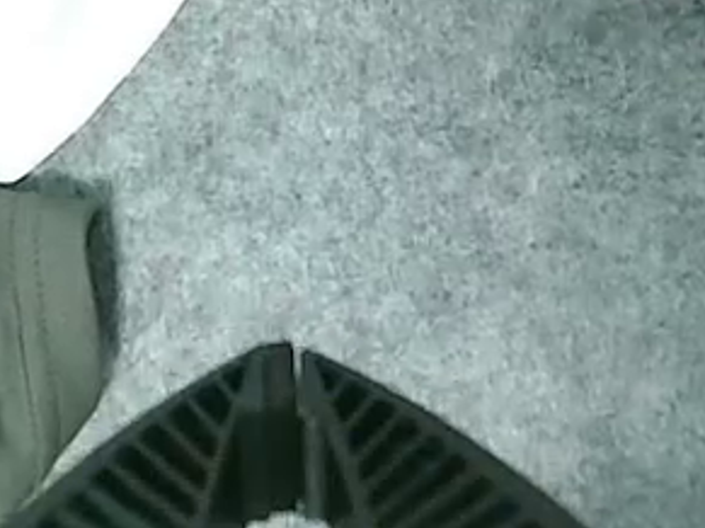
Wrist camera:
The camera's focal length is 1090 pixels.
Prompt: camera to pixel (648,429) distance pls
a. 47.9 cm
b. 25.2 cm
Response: b

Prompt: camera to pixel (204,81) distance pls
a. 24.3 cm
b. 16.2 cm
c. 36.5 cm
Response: a

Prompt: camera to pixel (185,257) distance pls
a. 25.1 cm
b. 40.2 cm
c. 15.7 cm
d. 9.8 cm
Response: a

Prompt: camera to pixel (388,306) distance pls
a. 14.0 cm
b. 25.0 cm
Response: b

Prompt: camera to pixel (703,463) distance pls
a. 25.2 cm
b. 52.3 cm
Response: a

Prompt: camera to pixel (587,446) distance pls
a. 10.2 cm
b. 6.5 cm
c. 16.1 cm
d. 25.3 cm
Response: d

